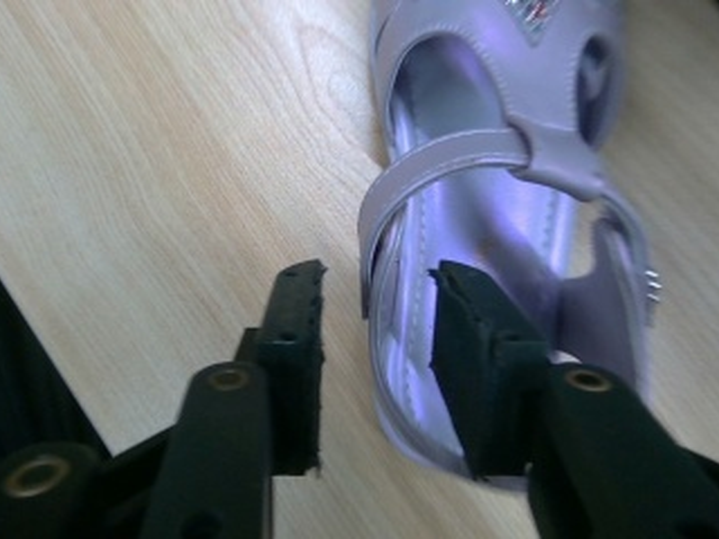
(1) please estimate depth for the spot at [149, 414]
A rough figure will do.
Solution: About 160 millimetres
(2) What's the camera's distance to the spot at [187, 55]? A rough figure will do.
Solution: About 165 millimetres
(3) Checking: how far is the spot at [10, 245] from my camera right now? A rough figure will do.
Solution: About 161 millimetres
